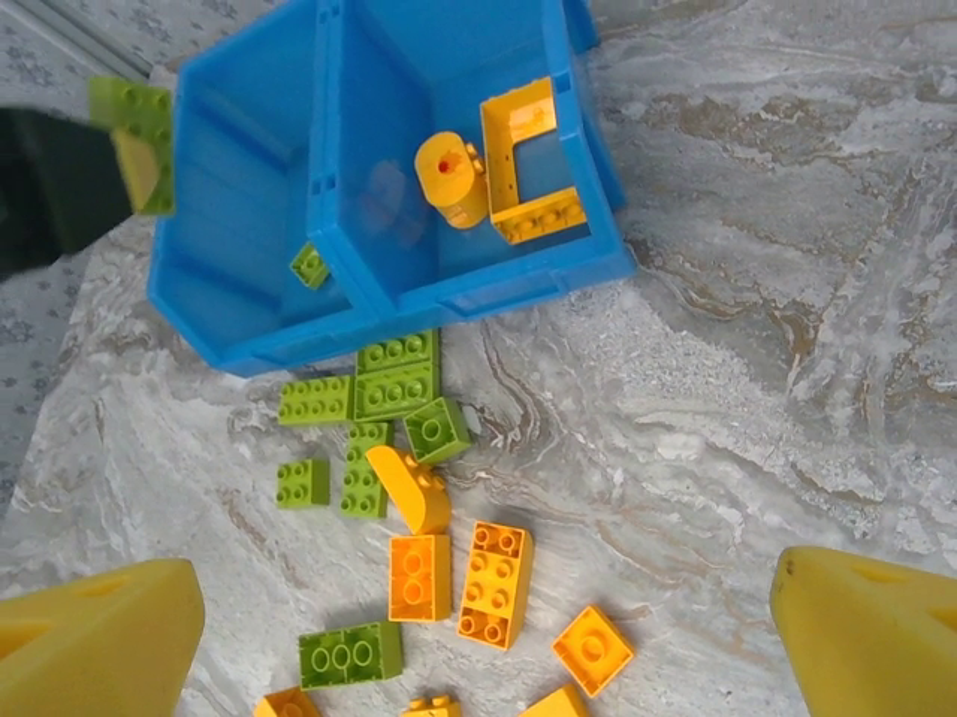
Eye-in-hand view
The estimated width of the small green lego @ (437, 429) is 1.5 inches.
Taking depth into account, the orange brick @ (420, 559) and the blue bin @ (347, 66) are 12.2 inches apart.
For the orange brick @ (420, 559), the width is 1.4 inches.
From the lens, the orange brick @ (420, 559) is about 13.6 inches away.
